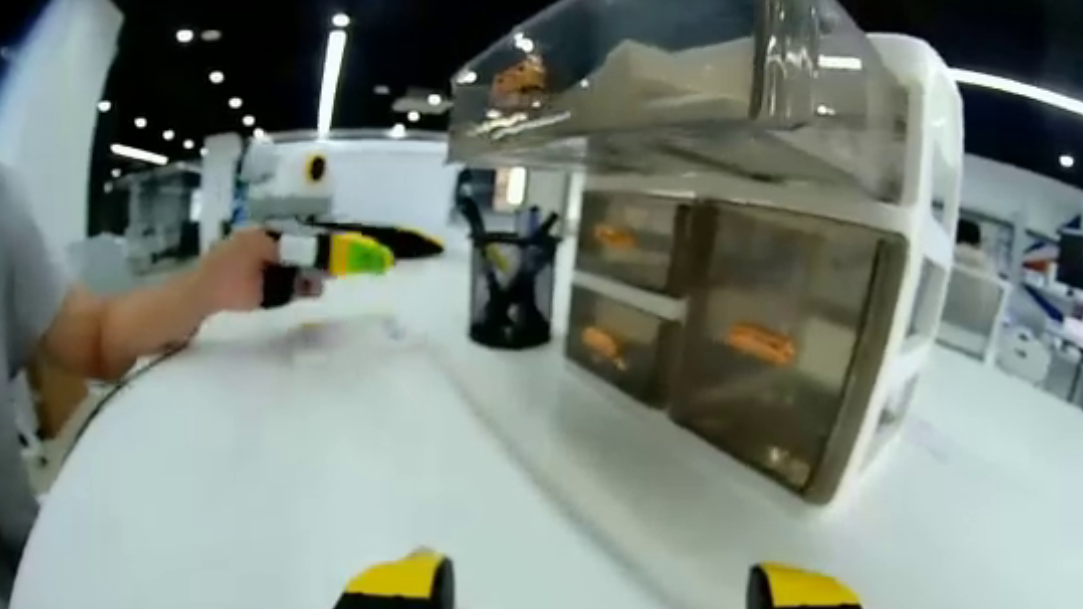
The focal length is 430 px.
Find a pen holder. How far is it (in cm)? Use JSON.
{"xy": [513, 270], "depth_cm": 36.0}
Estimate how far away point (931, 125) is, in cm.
11.8
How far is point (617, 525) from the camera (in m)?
0.17
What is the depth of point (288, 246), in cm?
24.4
